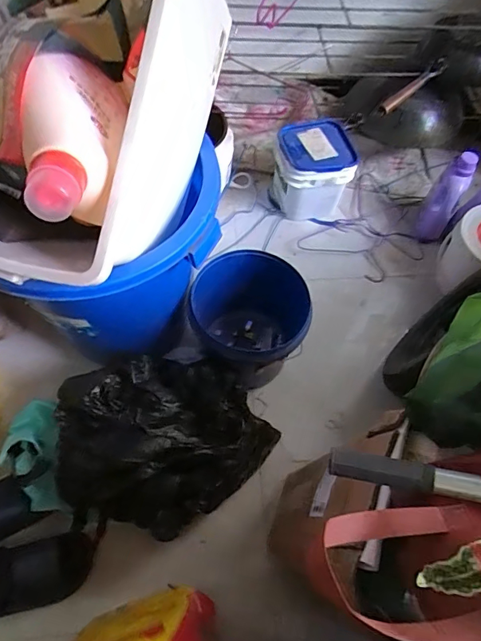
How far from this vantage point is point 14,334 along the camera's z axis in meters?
1.15

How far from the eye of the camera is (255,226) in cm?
139.6

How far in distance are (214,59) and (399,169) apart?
3.544 feet

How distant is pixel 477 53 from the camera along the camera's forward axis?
1.32 meters

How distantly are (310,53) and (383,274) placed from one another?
0.77 metres

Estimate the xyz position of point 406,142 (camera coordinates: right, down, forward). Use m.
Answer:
(0.552, -0.594, 1.462)

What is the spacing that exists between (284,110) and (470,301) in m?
1.07

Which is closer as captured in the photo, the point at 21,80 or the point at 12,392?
the point at 21,80

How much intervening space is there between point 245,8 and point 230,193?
0.50 meters

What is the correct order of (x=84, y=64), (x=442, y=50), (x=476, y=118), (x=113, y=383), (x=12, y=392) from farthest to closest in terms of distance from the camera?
(x=476, y=118)
(x=442, y=50)
(x=12, y=392)
(x=113, y=383)
(x=84, y=64)

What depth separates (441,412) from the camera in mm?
499

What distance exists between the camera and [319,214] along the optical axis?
55.50 inches

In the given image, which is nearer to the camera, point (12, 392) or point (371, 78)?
point (12, 392)

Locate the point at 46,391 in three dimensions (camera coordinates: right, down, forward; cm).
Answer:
(-47.2, 17.2, 106.6)

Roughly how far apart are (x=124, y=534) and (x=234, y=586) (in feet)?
0.83

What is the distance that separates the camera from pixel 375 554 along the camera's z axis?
0.47 metres

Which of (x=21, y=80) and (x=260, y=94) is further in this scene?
(x=260, y=94)

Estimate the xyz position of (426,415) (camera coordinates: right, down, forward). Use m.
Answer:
(0.217, 0.111, 0.512)

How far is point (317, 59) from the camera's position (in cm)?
144.2

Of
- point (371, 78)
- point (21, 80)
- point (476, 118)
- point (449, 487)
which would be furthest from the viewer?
point (476, 118)

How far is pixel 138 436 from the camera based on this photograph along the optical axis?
789 mm

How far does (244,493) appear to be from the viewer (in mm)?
1002

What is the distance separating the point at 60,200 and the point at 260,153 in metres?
1.18
